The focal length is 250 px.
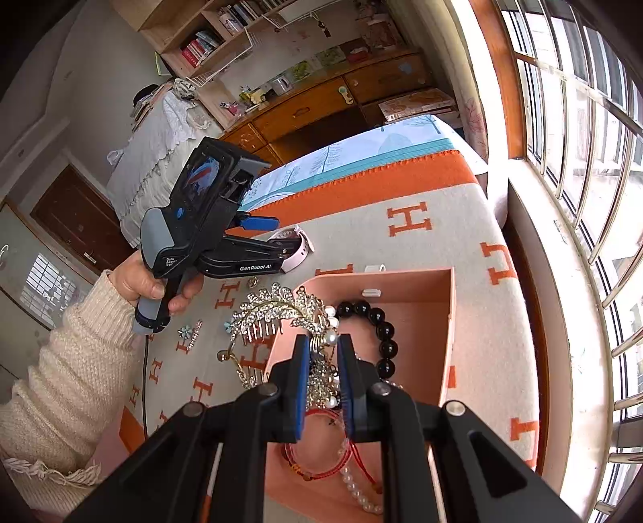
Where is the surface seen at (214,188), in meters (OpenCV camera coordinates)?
(-0.082, -0.067, 0.166)

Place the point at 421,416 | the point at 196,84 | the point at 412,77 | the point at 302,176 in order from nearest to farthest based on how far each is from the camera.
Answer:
the point at 421,416 → the point at 302,176 → the point at 412,77 → the point at 196,84

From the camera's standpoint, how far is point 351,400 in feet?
0.23

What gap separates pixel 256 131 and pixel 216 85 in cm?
67.1

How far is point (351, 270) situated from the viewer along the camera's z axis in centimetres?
24.9

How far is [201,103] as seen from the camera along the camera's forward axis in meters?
1.10

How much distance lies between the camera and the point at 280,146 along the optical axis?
1148 mm

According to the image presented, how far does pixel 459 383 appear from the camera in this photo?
142mm

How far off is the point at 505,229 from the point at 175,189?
1.01 metres

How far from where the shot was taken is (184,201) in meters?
0.19

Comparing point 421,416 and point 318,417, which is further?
point 318,417

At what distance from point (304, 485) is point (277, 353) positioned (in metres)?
0.12

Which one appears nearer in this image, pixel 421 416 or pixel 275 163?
pixel 421 416

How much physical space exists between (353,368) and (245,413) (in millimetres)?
42

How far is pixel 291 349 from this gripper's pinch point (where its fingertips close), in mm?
77

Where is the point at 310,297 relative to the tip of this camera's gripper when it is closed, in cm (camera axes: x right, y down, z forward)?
(-0.8, -2.5, 1.4)

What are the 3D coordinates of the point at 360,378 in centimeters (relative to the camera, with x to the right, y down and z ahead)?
(1.4, 3.6, 8.2)

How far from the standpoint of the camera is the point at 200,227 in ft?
0.56

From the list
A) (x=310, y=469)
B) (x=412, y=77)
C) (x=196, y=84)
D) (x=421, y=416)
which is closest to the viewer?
(x=421, y=416)

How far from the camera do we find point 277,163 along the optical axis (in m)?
1.19

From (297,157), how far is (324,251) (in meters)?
1.17

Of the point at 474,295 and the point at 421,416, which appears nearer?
the point at 421,416

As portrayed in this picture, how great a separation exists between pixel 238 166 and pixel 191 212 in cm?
5.7

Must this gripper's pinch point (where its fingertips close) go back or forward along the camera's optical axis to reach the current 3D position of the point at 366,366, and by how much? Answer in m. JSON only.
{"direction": "back", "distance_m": 0.039}

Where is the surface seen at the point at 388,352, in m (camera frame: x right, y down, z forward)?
(0.048, 0.055, 0.170)

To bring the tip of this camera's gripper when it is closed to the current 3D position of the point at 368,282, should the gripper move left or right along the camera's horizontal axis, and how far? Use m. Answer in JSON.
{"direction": "right", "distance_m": 0.034}

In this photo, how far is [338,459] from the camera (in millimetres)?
145
